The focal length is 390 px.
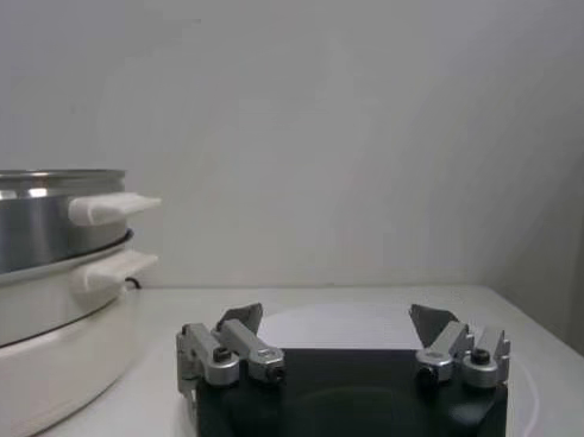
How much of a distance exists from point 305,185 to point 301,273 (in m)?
0.159

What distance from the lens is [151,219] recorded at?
0.711m

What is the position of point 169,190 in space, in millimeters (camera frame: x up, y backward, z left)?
(49, -701, 214)

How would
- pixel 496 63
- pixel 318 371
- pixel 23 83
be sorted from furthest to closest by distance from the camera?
pixel 23 83
pixel 496 63
pixel 318 371

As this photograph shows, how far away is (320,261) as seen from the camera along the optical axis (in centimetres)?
70.0

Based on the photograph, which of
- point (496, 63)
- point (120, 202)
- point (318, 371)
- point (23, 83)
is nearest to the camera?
point (318, 371)

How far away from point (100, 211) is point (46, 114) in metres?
0.481

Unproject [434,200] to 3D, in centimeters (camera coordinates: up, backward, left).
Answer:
(3.3, -66.9, -25.2)

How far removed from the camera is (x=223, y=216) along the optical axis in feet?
2.298

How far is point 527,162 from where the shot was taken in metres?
0.648

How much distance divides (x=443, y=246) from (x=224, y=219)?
0.394 m

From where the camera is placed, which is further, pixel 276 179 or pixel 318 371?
pixel 276 179

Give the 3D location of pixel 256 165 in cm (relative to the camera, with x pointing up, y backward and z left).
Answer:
(9.2, -68.2, 6.1)

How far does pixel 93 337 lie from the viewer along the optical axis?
368mm

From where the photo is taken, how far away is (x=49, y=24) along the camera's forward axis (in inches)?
26.50

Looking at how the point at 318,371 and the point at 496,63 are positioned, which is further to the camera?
the point at 496,63

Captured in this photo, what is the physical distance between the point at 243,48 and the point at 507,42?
1.441 ft

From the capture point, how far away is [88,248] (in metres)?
0.357

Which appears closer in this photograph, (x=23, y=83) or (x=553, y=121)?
(x=553, y=121)

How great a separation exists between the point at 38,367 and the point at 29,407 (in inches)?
1.25

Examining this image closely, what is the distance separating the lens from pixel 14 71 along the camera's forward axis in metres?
0.691

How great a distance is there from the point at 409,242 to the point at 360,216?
0.328ft

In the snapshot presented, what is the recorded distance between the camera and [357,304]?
0.544 m
